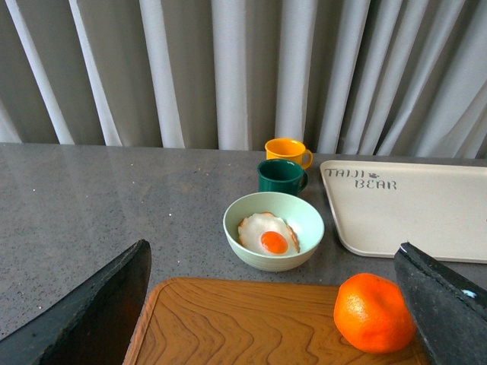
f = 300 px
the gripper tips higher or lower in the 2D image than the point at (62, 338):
higher
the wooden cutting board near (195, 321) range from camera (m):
0.322
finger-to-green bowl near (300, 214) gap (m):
0.347
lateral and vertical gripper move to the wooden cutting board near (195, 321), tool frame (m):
left 0.060 / down 0.216
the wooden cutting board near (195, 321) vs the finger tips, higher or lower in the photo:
lower
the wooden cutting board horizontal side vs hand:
left
